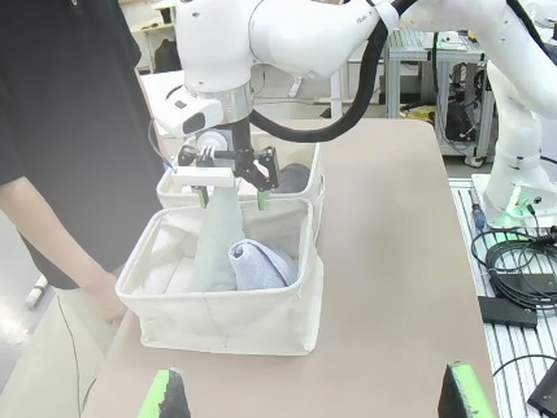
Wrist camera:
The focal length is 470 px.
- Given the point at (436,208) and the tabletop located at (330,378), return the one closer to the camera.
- the tabletop located at (330,378)
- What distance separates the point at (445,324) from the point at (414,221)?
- roughly 10.3 in
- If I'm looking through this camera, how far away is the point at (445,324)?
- roughly 26.9 in
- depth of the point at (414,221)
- roughly 35.2 in
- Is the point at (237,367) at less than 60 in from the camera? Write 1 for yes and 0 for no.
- 1
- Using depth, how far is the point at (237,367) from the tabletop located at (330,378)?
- roughly 5.5 in
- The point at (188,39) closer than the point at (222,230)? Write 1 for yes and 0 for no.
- 1
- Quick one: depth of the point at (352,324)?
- roughly 27.8 in
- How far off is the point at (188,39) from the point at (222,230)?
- roughly 11.4 in
